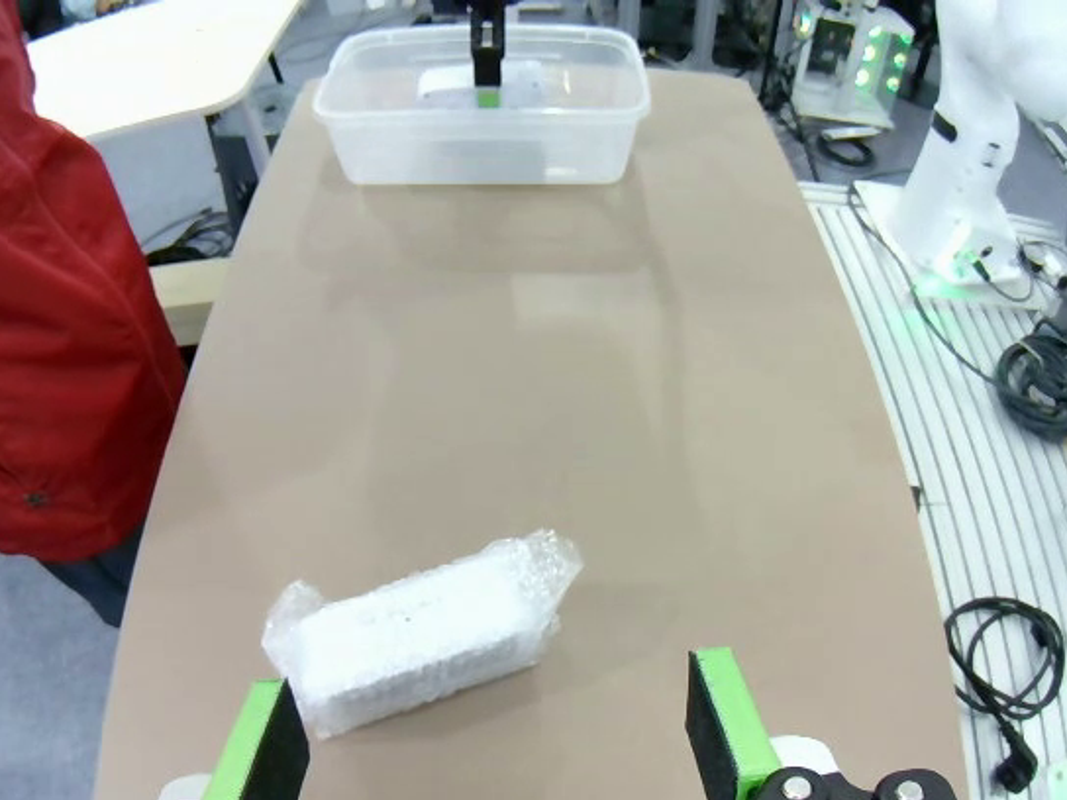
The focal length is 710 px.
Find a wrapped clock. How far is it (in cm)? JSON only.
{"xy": [422, 632], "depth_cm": 38.0}
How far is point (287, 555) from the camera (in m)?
0.494
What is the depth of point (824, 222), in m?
0.865
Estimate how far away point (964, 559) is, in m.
0.608
